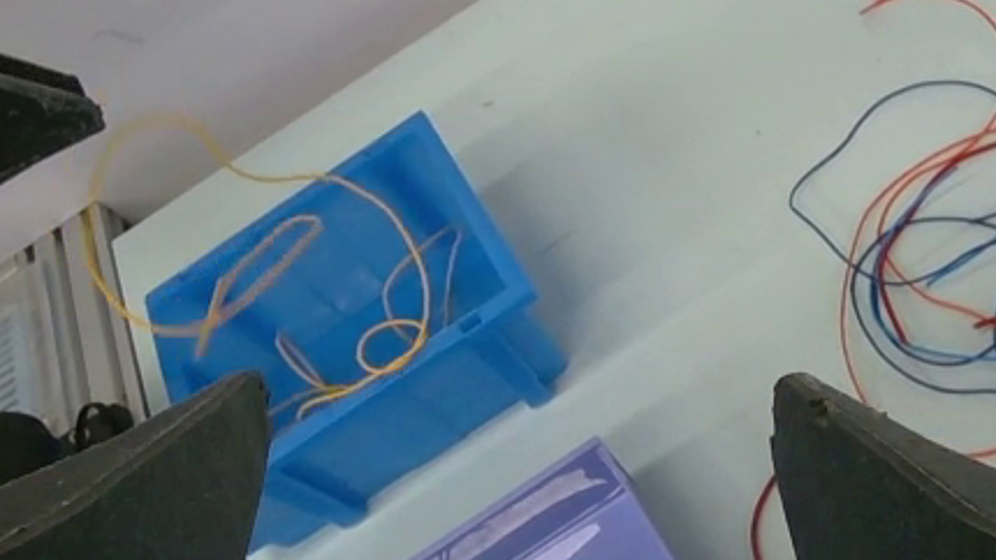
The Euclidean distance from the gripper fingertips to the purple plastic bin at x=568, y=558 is 0.368 m.
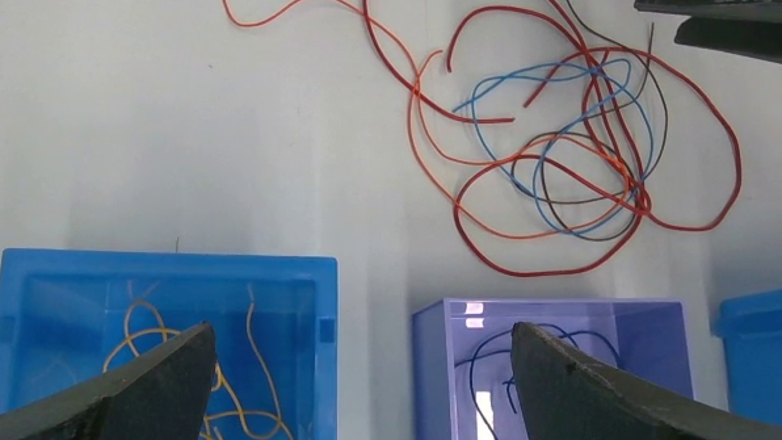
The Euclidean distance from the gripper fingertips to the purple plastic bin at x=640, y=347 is 0.301 m.
